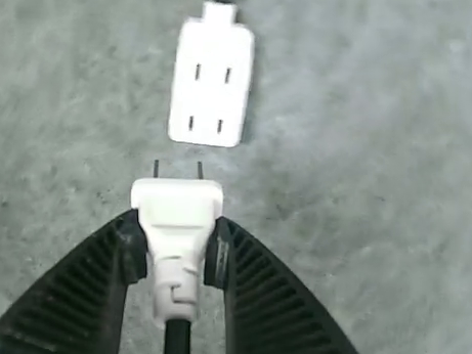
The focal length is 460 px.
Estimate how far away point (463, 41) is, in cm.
20.8
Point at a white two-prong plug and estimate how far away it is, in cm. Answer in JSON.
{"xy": [174, 208], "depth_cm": 12.8}
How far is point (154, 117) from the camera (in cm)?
21.8
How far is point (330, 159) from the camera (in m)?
0.230
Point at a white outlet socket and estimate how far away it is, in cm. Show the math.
Pixel: (212, 78)
Opposite edges: (202, 145), (223, 4)
Apparent size = sqrt((223 - 202)**2 + (145 - 4)**2) = 143 px
Physical size ~ 6.3 cm
Depth = focal length * physical size / apparent size = 460 * 6.3 / 143 = 20.3 cm
